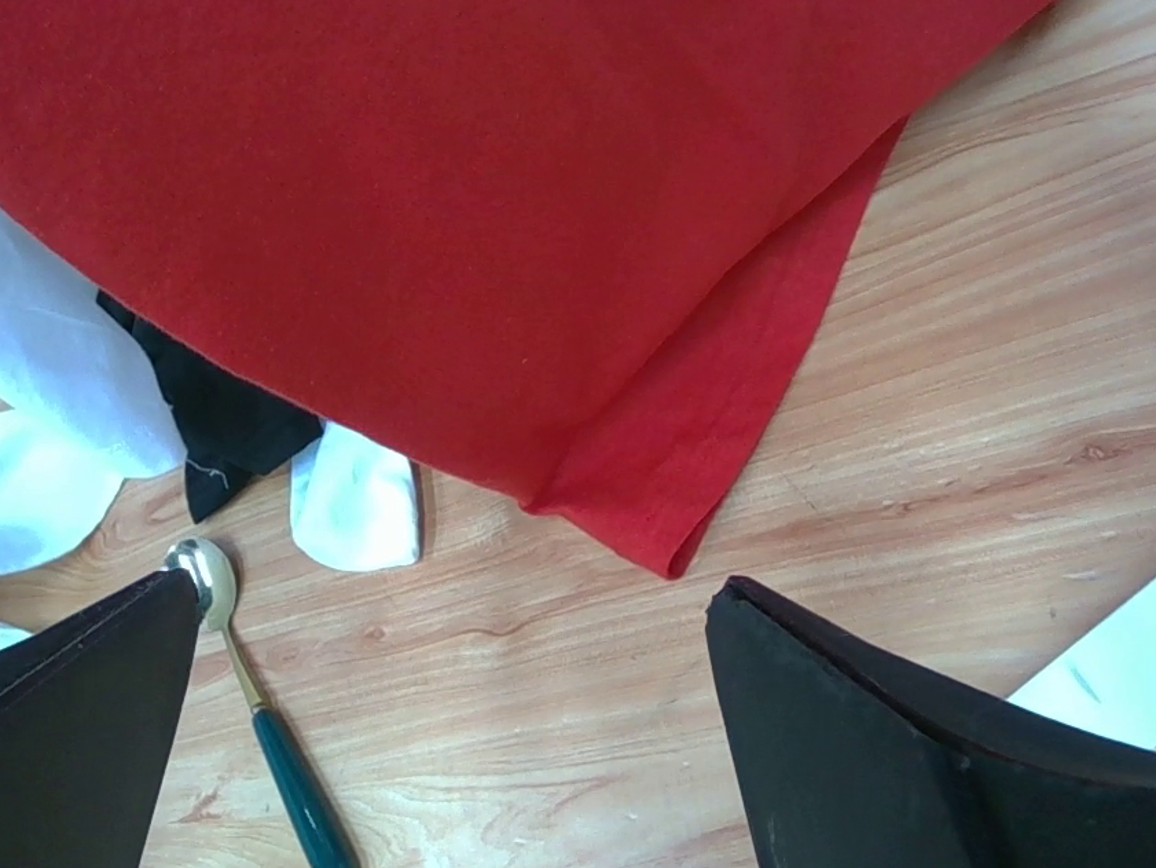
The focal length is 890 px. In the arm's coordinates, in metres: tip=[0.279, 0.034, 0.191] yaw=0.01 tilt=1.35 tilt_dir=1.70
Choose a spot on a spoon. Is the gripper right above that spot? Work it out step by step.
Spoon: at (318, 837)
Where the gripper would land: (719, 743)
Error right in the image: about -0.155 m
Error up in the image: about -0.023 m
Image right, in the arm's axes = (cos(yaw), sin(yaw)) = (cos(0.01), sin(0.01)) = (1.000, 0.010)
Image up, in the arm's axes = (-sin(yaw), cos(yaw)) = (-0.010, 1.000)
Move = error right * image right + error up * image up = -0.155 * (1.000, 0.010) + (-0.023) * (-0.010, 1.000) = (-0.155, -0.025) m
Goal = tip + move = (0.279, 0.034) + (-0.155, -0.025) = (0.124, 0.009) m
Length of the move = sqrt((-0.155)^2 + (-0.025)^2) = 0.157 m
Lined up (within 0.02 m)? 0.157 >= 0.02, so no
